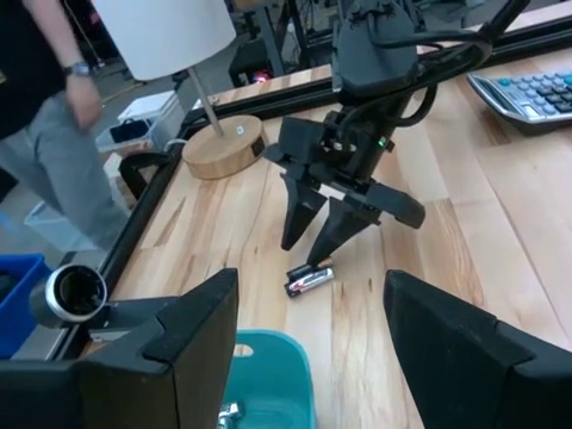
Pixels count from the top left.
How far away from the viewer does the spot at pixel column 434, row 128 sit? 0.531 metres.
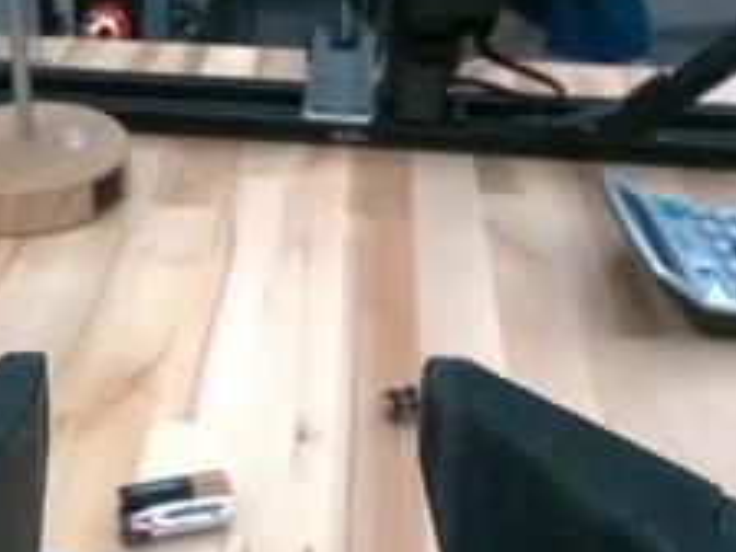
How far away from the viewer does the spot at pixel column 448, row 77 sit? 0.785 metres.
